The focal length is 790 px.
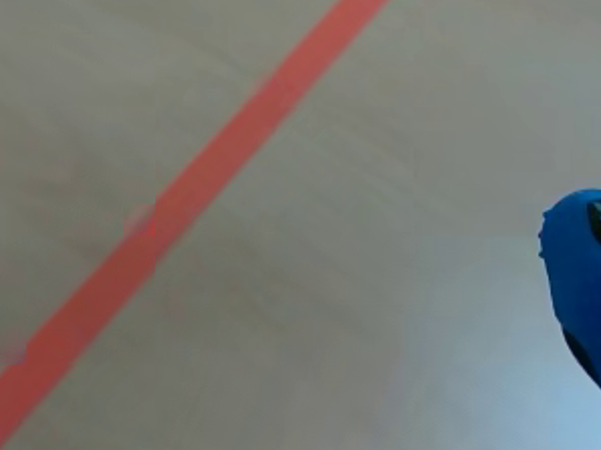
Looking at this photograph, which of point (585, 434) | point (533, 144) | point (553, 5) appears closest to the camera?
point (585, 434)

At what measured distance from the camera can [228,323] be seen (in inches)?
12.39

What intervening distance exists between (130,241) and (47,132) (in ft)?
0.240

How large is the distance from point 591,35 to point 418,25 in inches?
3.27

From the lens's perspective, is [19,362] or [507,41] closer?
[19,362]

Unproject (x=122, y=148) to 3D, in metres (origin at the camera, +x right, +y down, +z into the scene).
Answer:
(-0.081, -0.035, 0.356)

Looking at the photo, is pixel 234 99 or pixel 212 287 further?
pixel 234 99

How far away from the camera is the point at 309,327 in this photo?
0.313 m

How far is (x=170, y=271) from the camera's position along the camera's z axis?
326mm

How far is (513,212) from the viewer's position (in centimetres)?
33.3

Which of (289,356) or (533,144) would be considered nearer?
(289,356)

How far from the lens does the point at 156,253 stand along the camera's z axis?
33.0cm

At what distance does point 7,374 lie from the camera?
0.308 meters

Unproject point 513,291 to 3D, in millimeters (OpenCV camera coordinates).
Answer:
(85, 26, 317)

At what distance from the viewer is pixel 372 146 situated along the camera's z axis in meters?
0.351

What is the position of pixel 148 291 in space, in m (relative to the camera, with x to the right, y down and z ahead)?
(-0.062, 0.027, 0.322)

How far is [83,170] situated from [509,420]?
20.7 cm

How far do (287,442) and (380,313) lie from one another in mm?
62

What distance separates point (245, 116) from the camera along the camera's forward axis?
14.23 inches

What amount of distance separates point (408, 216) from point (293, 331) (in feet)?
0.228

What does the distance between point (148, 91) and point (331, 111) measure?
87mm

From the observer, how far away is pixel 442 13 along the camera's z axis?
1.267 feet

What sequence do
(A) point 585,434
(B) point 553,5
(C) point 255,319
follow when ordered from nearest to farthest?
(A) point 585,434 < (C) point 255,319 < (B) point 553,5
